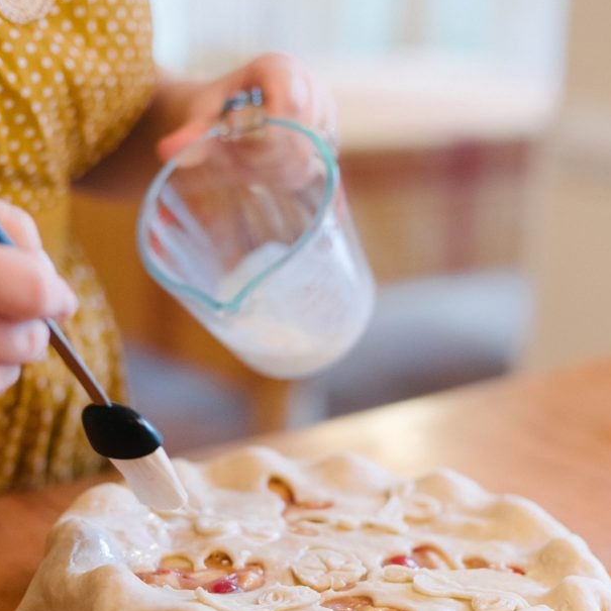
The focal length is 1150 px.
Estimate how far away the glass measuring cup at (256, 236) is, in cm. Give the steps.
Edges: (165, 164), (357, 342)
Actual span: about 17.8 cm
Apparent span = sqrt((357 - 165)^2 + (342 - 164)^2) = 262 px
Depth = focal length * actual span / apparent span = 1150 * 17.8 / 262 = 78.1 cm
